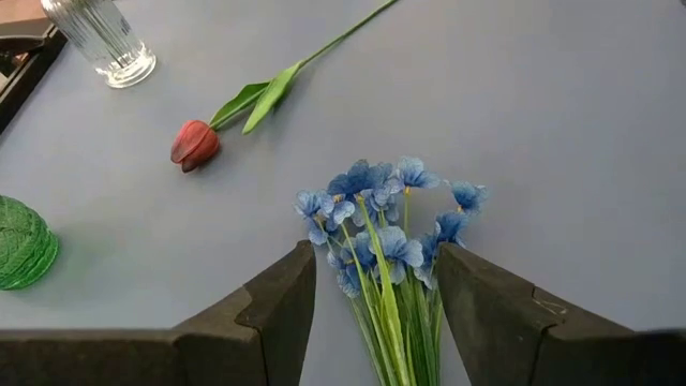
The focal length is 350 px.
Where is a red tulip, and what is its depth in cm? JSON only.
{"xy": [196, 144], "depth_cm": 29.7}
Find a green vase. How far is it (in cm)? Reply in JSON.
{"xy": [29, 246], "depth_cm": 26.7}
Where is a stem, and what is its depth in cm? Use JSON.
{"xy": [339, 39], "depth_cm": 37.6}
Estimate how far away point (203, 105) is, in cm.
36.3
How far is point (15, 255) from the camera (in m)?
0.256
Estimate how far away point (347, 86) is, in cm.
33.8
